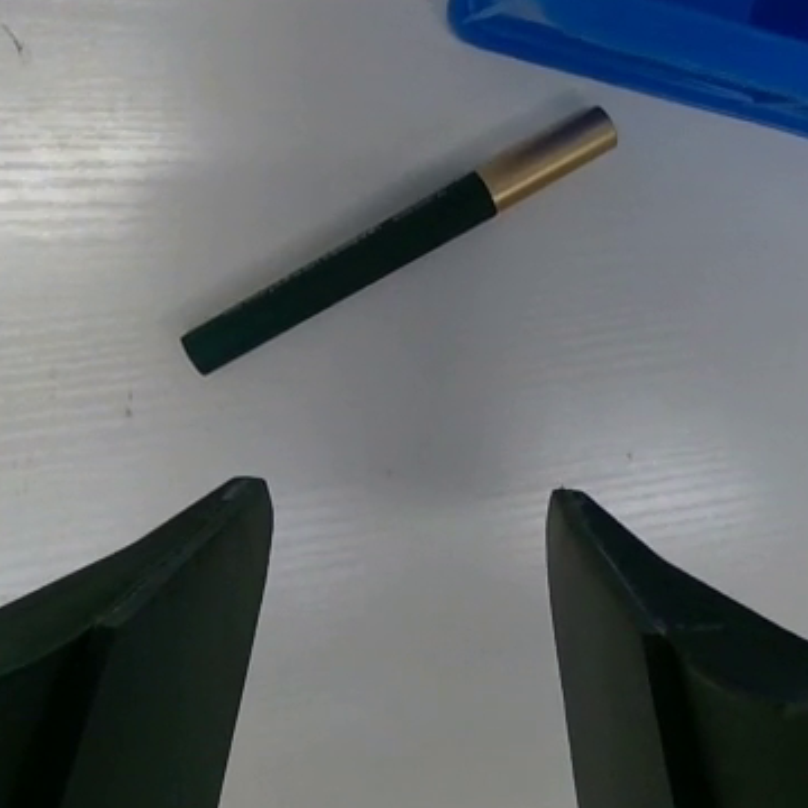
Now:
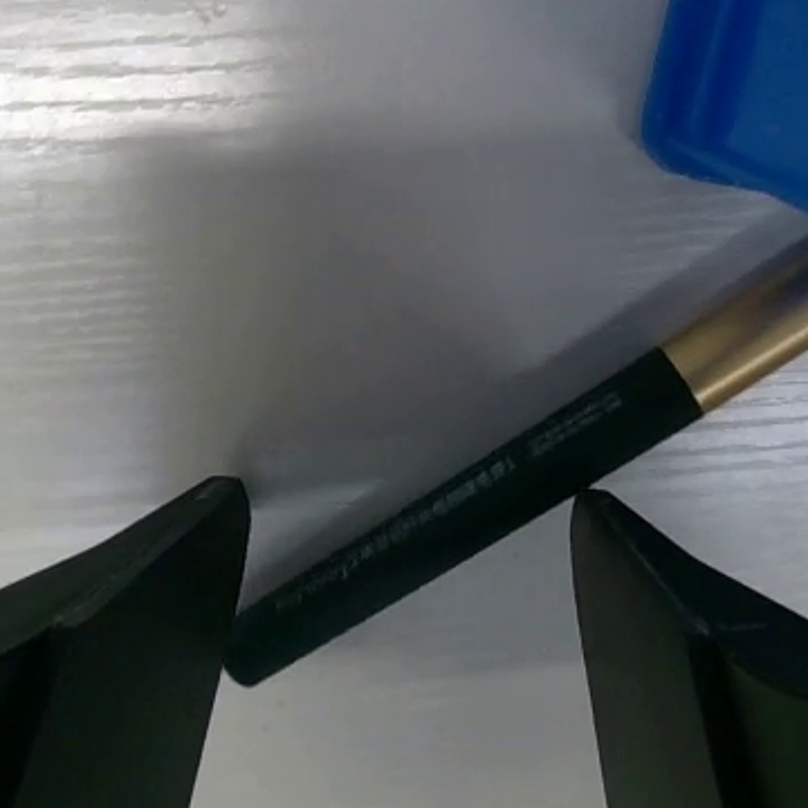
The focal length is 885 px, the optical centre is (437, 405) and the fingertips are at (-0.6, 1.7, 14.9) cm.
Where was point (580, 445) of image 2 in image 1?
[423, 218]
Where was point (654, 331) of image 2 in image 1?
[470, 160]
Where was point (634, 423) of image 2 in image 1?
[457, 212]
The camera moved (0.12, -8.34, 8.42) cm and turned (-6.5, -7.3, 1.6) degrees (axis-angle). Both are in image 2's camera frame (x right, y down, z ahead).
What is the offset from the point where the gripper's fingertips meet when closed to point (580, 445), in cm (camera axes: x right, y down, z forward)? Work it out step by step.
Same point in image 1: (423, 218)
Lens distortion: small
With the camera's turn undone = (423, 218) rotated by (6.5, 7.3, -1.6) degrees = (531, 107)
Parallax in y = 107 − 445 = -338 px
Pixels from centre = 107 − 405 = -298 px
Depth = (focal length × move down − pixels from centre × move ahead) ÷ parallax = (885 × (-8.34) − (-298) × 8.42) ÷ (-338) = (-7380.9 − (-2509.16)) ÷ (-338) = -4871.74 ÷ (-338) = 14.4 cm
Right of the camera = (x − centre x) × depth ÷ focal length = (580 − 437) × 14.4 ÷ 885 = 2.3 cm
Down from the camera = (y − centre y) × depth ÷ focal length = (445 − 405) × 14.4 ÷ 885 = 0.7 cm
From the fingertips = (right, down, depth) − fingertips = (2.3, 0.7, 14.4) − (-0.6, 1.7, 14.9) = (2.9, -1.0, -0.5) cm
Would the fingertips close on that exact spot? maybe
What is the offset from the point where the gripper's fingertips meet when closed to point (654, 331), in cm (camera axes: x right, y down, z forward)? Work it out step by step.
Same point in image 1: (470, 160)
Lens distortion: small
With the camera's turn undone = (470, 160) rotated by (6.5, 7.3, -1.6) degrees = (579, 41)
Parallax in y = 41 − 331 = -290 px
Pixels from centre = 41 − 405 = -364 px
Depth = (focal length × move down − pixels from centre × move ahead) ÷ parallax = (885 × (-8.34) − (-364) × 8.42) ÷ (-290) = (-7380.9 − (-3064.88)) ÷ (-290) = -4316.02 ÷ (-290) = 14.9 cm
Right of the camera = (x − centre x) × depth ÷ focal length = (654 − 437) × 14.9 ÷ 885 = 3.7 cm
Down from the camera = (y − centre y) × depth ÷ focal length = (331 − 405) × 14.9 ÷ 885 = -1.2 cm
From the fingertips = (right, down, depth) − fingertips = (3.7, -1.2, 14.9) − (-0.6, 1.7, 14.9) = (4.3, -2.9, 0.0) cm
Would the fingertips close on that exact spot? no
